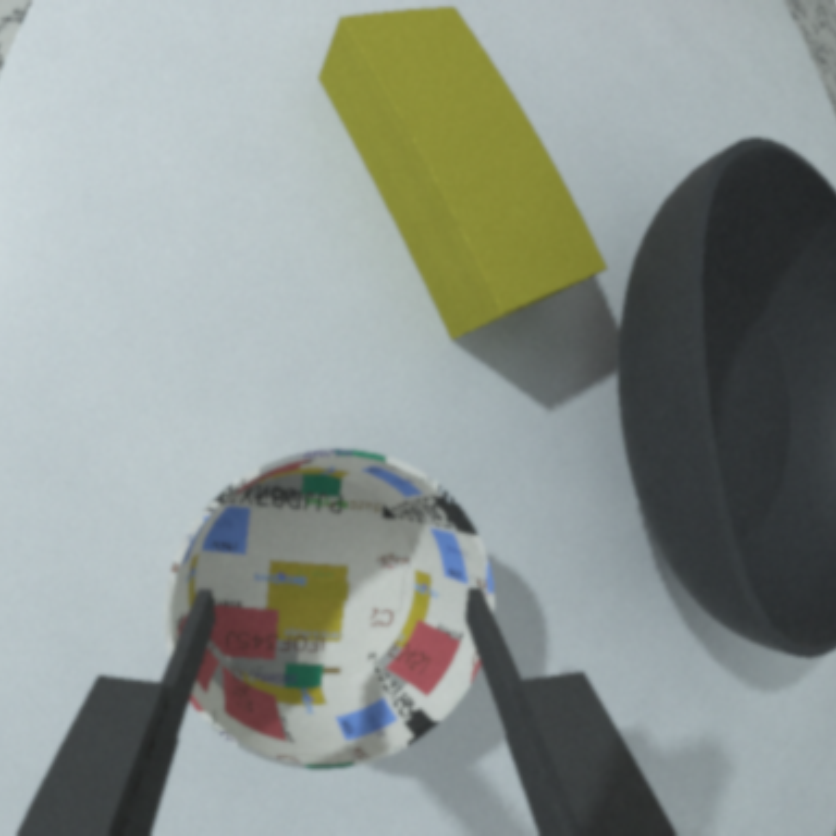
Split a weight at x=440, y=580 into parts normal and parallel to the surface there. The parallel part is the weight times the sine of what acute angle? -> 82°
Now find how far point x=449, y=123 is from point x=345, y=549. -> 17 centimeters
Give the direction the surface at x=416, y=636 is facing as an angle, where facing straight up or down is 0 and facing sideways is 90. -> 81°
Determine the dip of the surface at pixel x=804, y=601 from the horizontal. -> 70°
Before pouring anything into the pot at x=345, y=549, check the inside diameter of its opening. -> 10 centimeters
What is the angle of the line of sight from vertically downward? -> 22°
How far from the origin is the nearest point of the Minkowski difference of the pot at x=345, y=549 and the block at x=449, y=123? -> 7 centimeters
